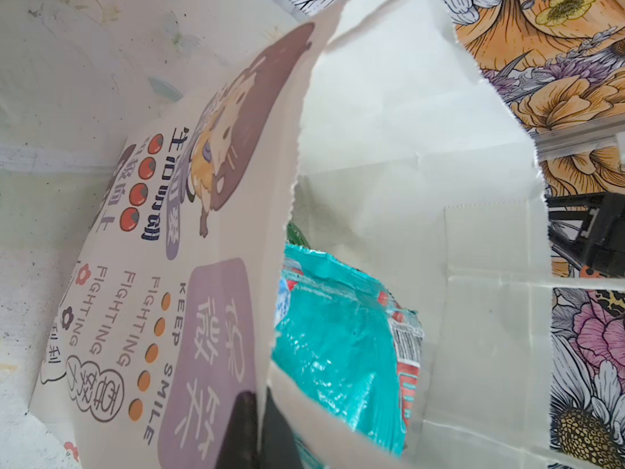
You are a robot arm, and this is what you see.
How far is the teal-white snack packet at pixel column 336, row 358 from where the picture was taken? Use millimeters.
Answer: That's 153 mm.
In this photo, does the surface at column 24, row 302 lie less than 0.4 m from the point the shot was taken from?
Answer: yes
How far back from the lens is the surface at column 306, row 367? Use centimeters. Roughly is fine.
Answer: Depth: 15 cm.
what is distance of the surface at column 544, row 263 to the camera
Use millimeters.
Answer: 225 mm.
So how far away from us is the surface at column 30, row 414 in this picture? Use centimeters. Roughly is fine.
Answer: It's 25 cm away.
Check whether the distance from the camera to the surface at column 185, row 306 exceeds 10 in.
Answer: no
